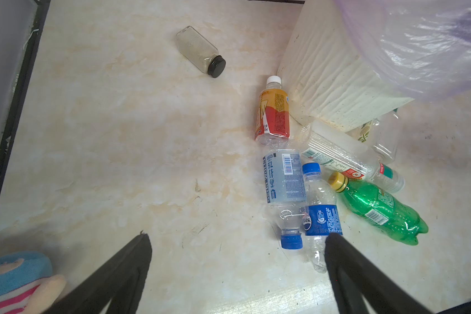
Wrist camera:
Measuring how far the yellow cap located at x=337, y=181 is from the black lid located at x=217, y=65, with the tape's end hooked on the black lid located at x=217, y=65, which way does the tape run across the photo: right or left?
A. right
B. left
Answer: A
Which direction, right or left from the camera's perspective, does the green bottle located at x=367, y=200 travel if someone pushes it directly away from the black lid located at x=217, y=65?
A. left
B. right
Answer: B
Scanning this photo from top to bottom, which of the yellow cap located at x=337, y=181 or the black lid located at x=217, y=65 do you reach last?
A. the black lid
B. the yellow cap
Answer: B
